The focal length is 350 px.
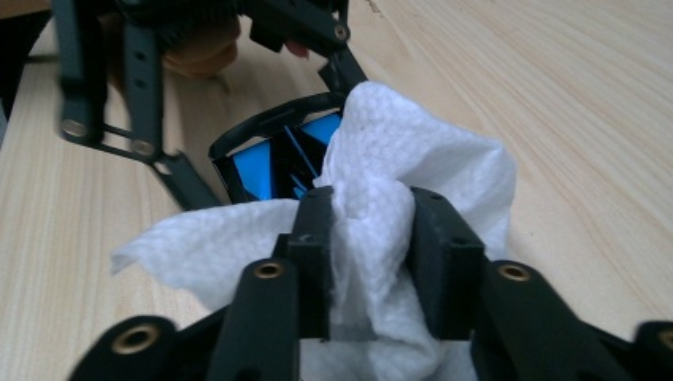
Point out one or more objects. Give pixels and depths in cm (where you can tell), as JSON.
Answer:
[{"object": "crumpled white wipe", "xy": [413, 151], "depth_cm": 9.4}, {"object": "toy", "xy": [262, 159]}]

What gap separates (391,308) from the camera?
79mm

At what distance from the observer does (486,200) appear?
9.9 cm

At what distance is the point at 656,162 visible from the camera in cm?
16.0

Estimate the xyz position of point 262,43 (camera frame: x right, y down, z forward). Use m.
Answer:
(-0.034, -0.067, 0.157)

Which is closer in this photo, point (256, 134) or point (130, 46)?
point (130, 46)

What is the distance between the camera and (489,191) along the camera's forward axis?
0.322 ft

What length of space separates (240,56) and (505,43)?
0.587 feet

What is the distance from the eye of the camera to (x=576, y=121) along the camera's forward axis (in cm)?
17.9

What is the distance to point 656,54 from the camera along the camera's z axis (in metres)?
0.204

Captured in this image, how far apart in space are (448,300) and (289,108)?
0.416 ft

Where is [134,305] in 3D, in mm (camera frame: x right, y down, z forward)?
(-83, 48, 142)

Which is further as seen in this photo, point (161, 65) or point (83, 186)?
point (83, 186)

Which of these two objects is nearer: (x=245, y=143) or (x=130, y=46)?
(x=130, y=46)

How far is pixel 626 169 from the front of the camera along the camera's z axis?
15.9 centimetres

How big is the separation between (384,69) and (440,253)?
0.175m

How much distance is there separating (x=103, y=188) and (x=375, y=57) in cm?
17.7

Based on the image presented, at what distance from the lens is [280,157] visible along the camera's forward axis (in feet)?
0.518
